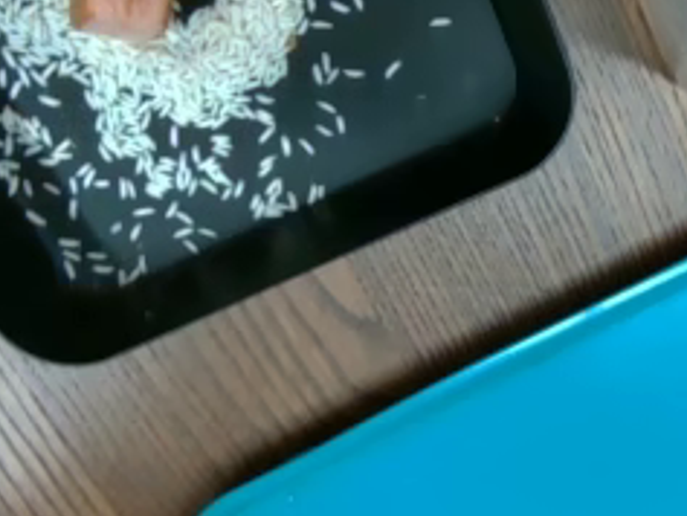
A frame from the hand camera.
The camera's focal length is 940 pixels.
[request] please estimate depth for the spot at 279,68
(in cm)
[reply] 30.7cm or so.
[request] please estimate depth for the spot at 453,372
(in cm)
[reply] 34.5cm or so.
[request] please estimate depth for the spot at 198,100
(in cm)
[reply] 31.0cm or so.
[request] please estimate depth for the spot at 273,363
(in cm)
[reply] 34.3cm or so.
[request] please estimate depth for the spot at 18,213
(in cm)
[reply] 32.1cm or so.
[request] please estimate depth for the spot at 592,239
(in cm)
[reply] 32.9cm or so.
